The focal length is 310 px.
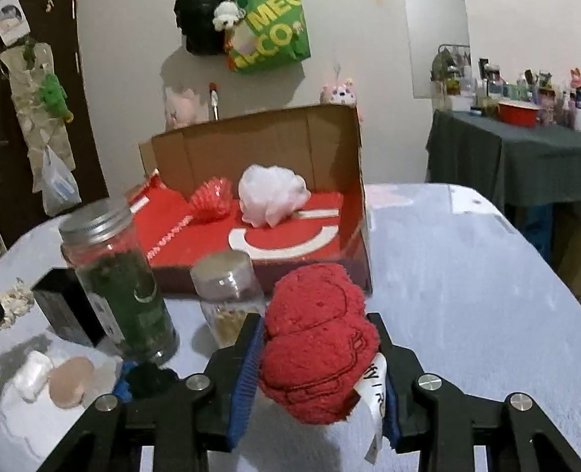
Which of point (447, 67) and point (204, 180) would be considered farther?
point (447, 67)

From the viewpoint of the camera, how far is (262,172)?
40.7 centimetres

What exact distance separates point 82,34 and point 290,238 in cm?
192.4

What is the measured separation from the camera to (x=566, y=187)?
2.120ft

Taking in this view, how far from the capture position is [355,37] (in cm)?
114.5

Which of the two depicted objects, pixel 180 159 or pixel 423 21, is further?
pixel 423 21

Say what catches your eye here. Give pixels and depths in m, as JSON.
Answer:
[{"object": "green-filled jar", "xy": [123, 289], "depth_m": 0.190}, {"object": "red plush toy", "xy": [316, 350], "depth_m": 0.091}, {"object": "open cardboard box", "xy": [263, 233], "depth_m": 0.389}, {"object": "small jar", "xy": [228, 296], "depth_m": 0.185}]

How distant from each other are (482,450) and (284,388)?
0.419 ft

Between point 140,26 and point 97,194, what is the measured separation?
984mm

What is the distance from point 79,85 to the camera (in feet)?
4.466

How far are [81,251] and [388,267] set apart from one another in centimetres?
26.1

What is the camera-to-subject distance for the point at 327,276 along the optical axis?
0.119 meters

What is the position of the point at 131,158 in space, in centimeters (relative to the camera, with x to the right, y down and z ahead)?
(-91.0, -44.0, 158.5)

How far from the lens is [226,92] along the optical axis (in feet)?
4.425

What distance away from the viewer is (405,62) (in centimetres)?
115.8

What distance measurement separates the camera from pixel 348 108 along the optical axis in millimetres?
414

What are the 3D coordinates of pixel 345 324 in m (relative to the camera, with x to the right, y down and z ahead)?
(0.017, 0.028, 0.096)

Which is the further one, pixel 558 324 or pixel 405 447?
pixel 558 324
